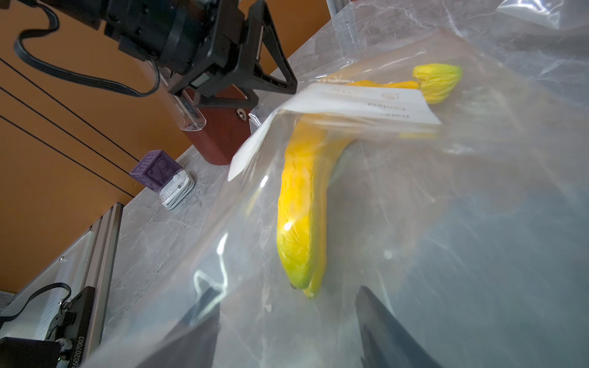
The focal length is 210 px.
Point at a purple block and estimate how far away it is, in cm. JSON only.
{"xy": [156, 167], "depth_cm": 37.1}
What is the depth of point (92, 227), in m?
0.468
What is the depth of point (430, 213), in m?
0.155
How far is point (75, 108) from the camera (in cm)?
38.5
